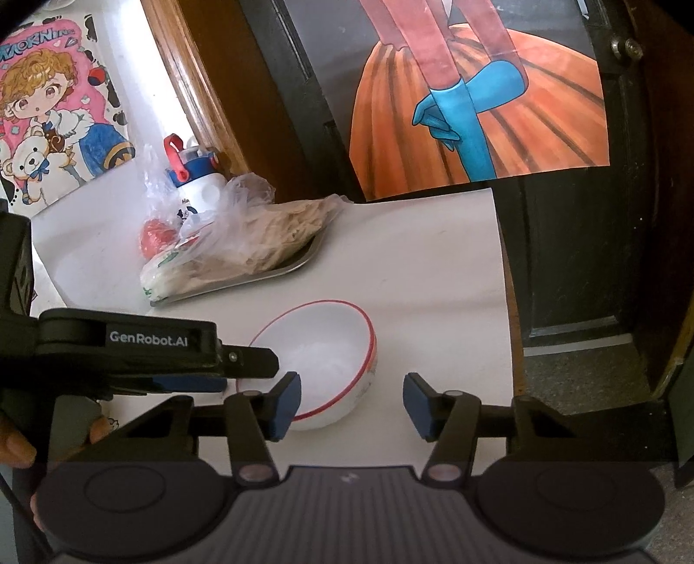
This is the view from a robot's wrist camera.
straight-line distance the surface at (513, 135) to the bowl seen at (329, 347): 63 cm
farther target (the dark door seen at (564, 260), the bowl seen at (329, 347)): the dark door
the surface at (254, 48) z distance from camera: 53 cm
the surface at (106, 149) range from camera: 37 cm
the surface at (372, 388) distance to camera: 19 cm
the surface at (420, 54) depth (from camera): 49 cm
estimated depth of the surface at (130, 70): 38 cm
